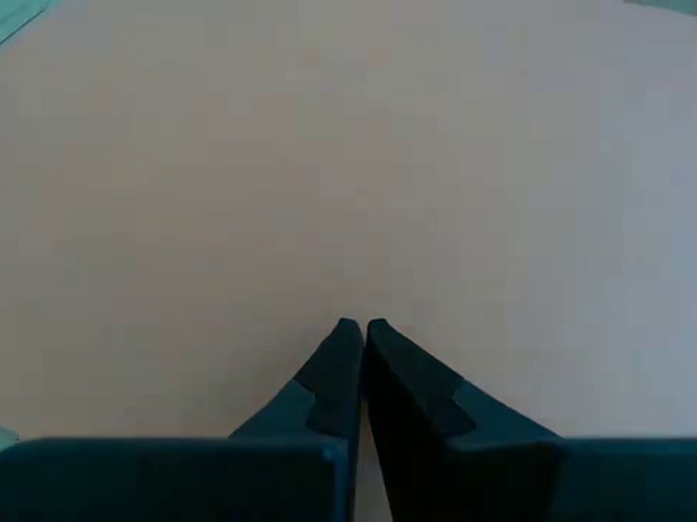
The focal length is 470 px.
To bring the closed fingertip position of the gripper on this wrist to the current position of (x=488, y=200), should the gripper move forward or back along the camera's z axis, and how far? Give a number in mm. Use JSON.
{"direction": "forward", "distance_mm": 34}

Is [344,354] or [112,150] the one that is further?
[112,150]

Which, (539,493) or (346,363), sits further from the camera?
(346,363)

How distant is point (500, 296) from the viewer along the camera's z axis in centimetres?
12.8

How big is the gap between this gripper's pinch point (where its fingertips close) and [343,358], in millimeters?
28

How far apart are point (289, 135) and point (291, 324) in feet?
0.218

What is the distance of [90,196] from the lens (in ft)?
0.456

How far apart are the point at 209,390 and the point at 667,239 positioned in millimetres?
133

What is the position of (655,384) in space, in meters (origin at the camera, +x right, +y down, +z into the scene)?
(0.075, 0.030, 0.118)

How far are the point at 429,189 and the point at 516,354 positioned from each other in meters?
0.055

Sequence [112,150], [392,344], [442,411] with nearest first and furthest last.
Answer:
[442,411] → [392,344] → [112,150]

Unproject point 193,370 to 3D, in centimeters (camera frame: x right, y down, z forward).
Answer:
(-3.9, 2.7, 11.5)

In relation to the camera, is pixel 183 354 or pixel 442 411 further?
pixel 183 354

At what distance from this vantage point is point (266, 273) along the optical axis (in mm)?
129

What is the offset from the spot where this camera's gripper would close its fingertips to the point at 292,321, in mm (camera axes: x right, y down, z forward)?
(-18, -3, 13)

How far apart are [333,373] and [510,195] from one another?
0.095m

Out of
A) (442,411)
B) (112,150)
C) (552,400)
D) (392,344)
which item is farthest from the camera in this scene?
(112,150)

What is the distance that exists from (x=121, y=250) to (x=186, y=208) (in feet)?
0.073

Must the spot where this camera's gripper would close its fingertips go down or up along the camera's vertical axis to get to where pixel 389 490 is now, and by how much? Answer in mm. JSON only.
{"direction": "down", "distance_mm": 22}

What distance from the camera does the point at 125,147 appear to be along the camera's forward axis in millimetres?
149

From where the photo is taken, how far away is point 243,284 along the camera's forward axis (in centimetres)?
12.7

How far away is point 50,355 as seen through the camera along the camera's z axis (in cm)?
11.5

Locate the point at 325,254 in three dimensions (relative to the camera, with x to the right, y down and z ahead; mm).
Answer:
(-7, -2, 133)

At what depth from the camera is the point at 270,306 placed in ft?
0.408

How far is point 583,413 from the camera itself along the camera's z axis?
11.4 centimetres

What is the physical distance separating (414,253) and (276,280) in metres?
0.040

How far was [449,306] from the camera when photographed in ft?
0.415
